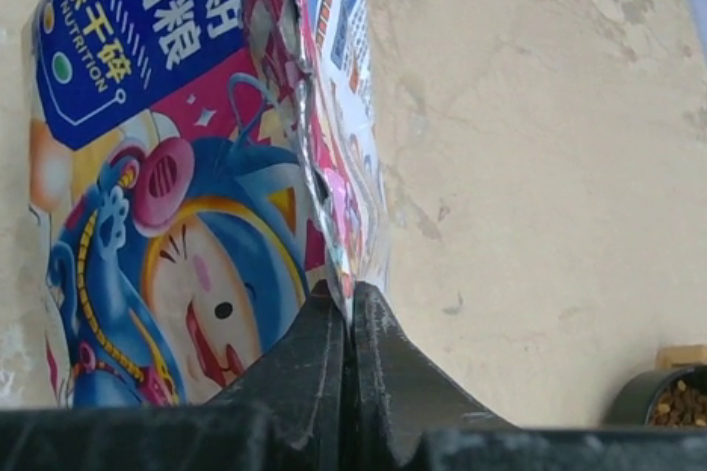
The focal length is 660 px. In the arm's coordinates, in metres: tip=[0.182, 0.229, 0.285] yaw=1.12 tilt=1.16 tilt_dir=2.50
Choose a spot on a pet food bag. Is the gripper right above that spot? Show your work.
Pet food bag: at (209, 193)
Going straight down, the gripper lands at: (159, 389)
Offset right in the image ≈ -0.024 m (measured parallel to the ground, though from here the point appears right of the landing spot)
Offset up in the image ≈ 0.046 m
Image right, in the arm's axes = (cos(yaw), sin(yaw)) = (cos(1.12), sin(1.12)) = (0.436, 0.900)
Image up, in the arm's axes = (-sin(yaw), cos(yaw)) = (-0.900, 0.436)
Move = offset right × image right + offset up × image up = -0.024 × (0.436, 0.900) + 0.046 × (-0.900, 0.436) = (-0.052, -0.002) m
Goal = tip + move = (0.182, 0.229) + (-0.052, -0.002) = (0.130, 0.227) m
Distance to move = √((-0.052)² + (-0.002)²) = 0.052 m
Lined up (within 0.02 m)? 0.052 ≥ 0.02, so no
